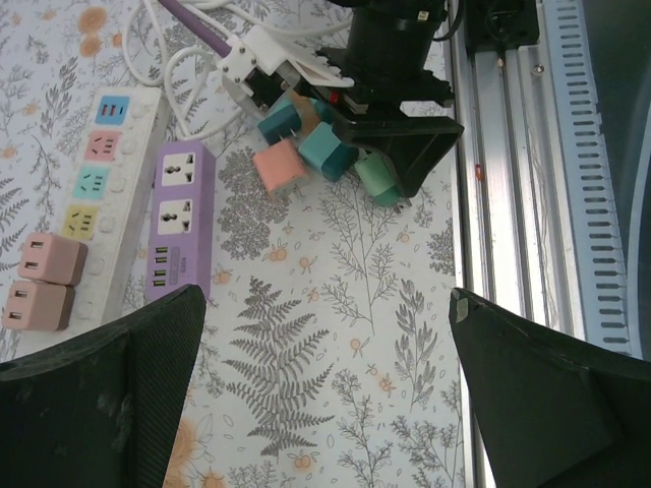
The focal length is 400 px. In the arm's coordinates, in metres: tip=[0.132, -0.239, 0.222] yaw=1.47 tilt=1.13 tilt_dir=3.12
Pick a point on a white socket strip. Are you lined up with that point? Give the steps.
White socket strip: at (97, 184)
Going straight down, the gripper lands at: (365, 325)
Gap right in the image: about -0.264 m
Gap up in the image: about 0.139 m
Image right, in the arm's axes = (cos(yaw), sin(yaw)) = (cos(1.47), sin(1.47)) = (0.101, 0.995)
Image up, in the arm's axes = (-sin(yaw), cos(yaw)) = (-0.995, 0.101)
Move = gap right * image right + gap up * image up = -0.264 * (0.101, 0.995) + 0.139 * (-0.995, 0.101) = (-0.165, -0.249) m
Goal = tip + move = (0.132, -0.239) + (-0.165, -0.249) = (-0.033, -0.488) m
Distance to move = sqrt((-0.165)^2 + (-0.249)^2) = 0.299 m
Lined up (within 0.02 m)? 0.299 >= 0.02, so no
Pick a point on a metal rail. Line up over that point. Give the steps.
Metal rail: at (509, 153)
Going straight down, the gripper lands at: (365, 325)
Gap right in the image: about 0.141 m
Gap up in the image: about 0.162 m
Image right, in the arm's axes = (cos(yaw), sin(yaw)) = (cos(1.47), sin(1.47)) = (0.101, 0.995)
Image up, in the arm's axes = (-sin(yaw), cos(yaw)) = (-0.995, 0.101)
Move = gap right * image right + gap up * image up = 0.141 * (0.101, 0.995) + 0.162 * (-0.995, 0.101) = (-0.147, 0.157) m
Goal = tip + move = (0.132, -0.239) + (-0.147, 0.157) = (-0.015, -0.082) m
Distance to move = sqrt((-0.147)^2 + 0.157^2) = 0.215 m
Lined up before moving (within 0.02 m)? 0.215 >= 0.02, so no
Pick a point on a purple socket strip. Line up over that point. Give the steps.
Purple socket strip: at (182, 219)
Going straight down, the gripper lands at: (365, 325)
Gap right in the image: about -0.168 m
Gap up in the image: about 0.098 m
Image right, in the arm's axes = (cos(yaw), sin(yaw)) = (cos(1.47), sin(1.47)) = (0.101, 0.995)
Image up, in the arm's axes = (-sin(yaw), cos(yaw)) = (-0.995, 0.101)
Move = gap right * image right + gap up * image up = -0.168 * (0.101, 0.995) + 0.098 * (-0.995, 0.101) = (-0.114, -0.157) m
Goal = tip + move = (0.132, -0.239) + (-0.114, -0.157) = (0.018, -0.396) m
Distance to move = sqrt((-0.114)^2 + (-0.157)^2) = 0.194 m
Lined up before moving (within 0.02 m)? 0.194 >= 0.02, so no
